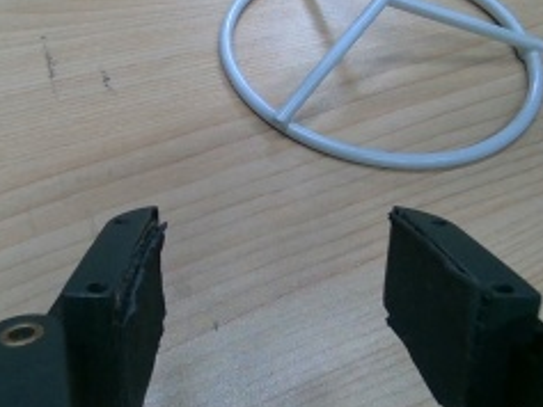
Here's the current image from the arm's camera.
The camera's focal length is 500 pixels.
Next: depth of the surface at (117,10) minus depth of the surface at (234,202).
6 cm.
Hey, which is nearer the camera, the surface at (429,40) or the surface at (317,108)?
The surface at (317,108).
Which lies at the greater depth: the surface at (484,188) or the surface at (205,275)?
The surface at (484,188).
Judging from the image, how far is the surface at (234,202) from the surface at (317,108)?
6 cm.
What distance is the surface at (101,286) from the camera at?
7 cm.
how far is it the surface at (205,275) to the surface at (484,188)
11 cm.
Estimate the true distance between the surface at (429,40) and the surface at (117,10).
14 cm.
